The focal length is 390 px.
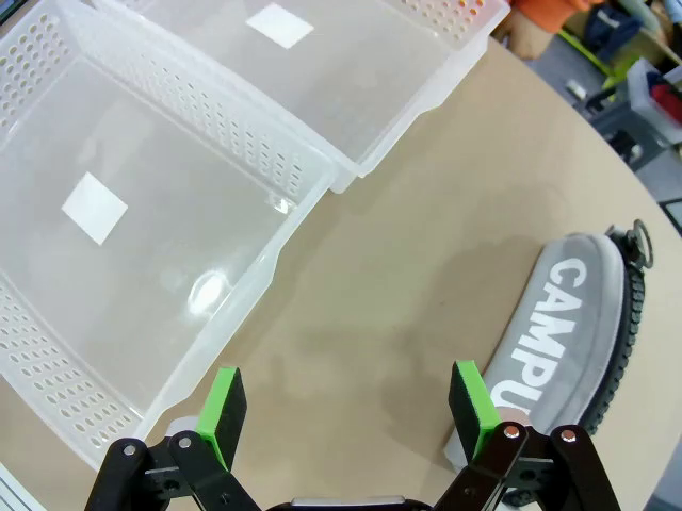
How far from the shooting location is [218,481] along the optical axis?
0.078 meters

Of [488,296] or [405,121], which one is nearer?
[405,121]

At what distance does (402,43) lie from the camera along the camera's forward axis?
0.303m

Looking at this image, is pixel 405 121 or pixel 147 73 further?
pixel 147 73

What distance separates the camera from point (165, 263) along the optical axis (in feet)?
0.805

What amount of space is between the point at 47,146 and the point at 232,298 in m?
0.225

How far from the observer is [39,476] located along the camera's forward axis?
20.3 centimetres

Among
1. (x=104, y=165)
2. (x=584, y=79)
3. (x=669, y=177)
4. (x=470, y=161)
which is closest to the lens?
(x=104, y=165)

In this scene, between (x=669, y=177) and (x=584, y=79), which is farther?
(x=584, y=79)

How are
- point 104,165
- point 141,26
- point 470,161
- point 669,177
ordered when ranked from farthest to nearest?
point 669,177
point 470,161
point 104,165
point 141,26

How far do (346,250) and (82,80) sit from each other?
10.63 inches

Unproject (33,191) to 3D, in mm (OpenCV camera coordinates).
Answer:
(-246, -56, 234)

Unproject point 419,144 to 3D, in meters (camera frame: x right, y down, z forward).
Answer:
(0.060, -0.092, 0.292)

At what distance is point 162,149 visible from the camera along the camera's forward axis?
256 millimetres

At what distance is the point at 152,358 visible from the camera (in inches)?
9.22

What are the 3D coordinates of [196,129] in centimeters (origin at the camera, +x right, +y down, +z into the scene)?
(-10.7, -9.7, 25.9)

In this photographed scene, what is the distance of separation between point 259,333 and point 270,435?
0.071 m

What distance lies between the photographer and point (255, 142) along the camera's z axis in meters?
0.228

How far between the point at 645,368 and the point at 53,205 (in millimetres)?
557

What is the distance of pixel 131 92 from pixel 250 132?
13.3 centimetres

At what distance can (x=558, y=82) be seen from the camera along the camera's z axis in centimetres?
144.0

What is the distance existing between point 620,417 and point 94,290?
47.0 cm

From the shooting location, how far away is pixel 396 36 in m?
0.303
